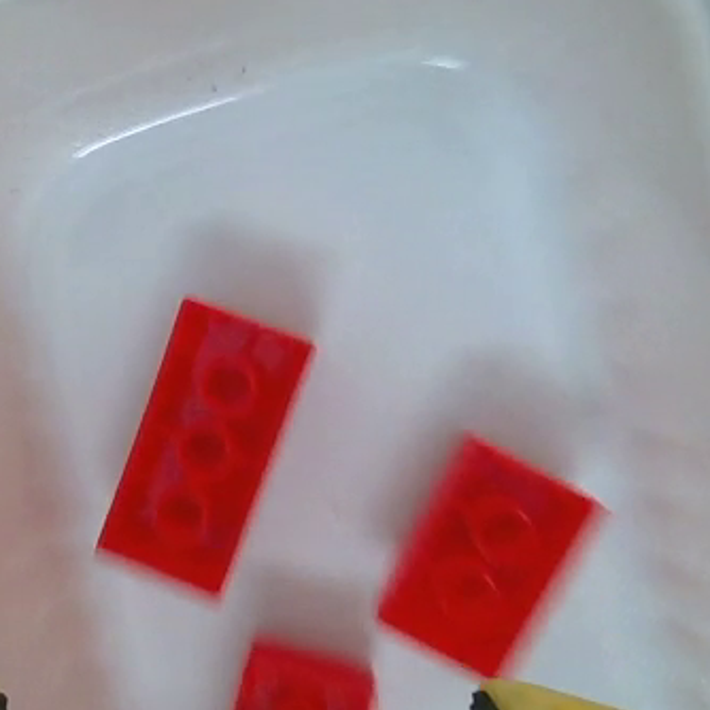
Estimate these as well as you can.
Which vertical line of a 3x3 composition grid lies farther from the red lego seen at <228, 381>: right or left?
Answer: right
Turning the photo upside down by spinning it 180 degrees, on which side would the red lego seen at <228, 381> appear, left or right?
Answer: right
